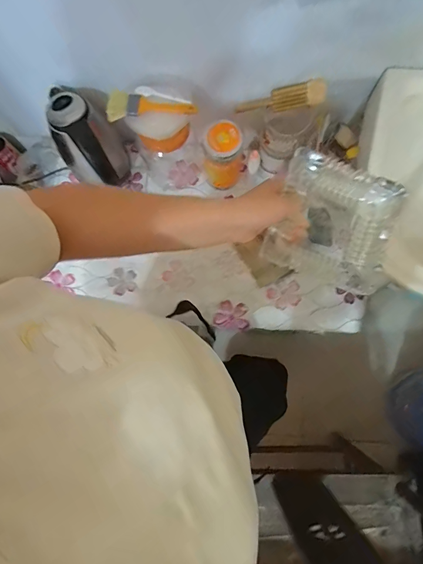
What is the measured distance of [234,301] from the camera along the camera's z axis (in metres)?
0.875

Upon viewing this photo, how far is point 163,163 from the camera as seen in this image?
91.5 centimetres

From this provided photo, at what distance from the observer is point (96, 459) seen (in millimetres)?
197

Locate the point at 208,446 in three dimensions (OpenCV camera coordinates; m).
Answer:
(-0.002, 0.127, 0.256)

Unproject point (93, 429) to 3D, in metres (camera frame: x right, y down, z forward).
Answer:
(-0.071, 0.089, 0.200)

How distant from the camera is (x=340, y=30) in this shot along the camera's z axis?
23.43 inches

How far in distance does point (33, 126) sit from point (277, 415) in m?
1.067

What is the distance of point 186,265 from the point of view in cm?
89.1

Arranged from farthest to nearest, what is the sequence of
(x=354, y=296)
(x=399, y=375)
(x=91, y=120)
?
1. (x=399, y=375)
2. (x=354, y=296)
3. (x=91, y=120)

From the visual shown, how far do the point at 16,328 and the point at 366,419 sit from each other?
4.779ft

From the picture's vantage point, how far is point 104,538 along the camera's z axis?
0.601 ft

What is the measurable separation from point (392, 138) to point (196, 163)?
1.637 ft

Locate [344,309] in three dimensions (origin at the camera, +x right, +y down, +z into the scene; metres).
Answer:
(0.342, 0.072, 0.853)

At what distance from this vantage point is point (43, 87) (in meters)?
0.886

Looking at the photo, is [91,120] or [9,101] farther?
[9,101]

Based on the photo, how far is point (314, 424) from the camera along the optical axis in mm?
1411

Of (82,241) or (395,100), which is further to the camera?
(395,100)

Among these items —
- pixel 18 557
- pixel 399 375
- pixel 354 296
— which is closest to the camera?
pixel 18 557

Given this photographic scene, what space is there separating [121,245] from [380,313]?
4.299 feet

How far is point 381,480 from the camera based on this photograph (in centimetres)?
77.3

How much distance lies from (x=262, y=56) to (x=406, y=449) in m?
1.360

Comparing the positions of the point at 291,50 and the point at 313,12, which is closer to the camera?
the point at 313,12

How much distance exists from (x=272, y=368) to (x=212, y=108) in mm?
651
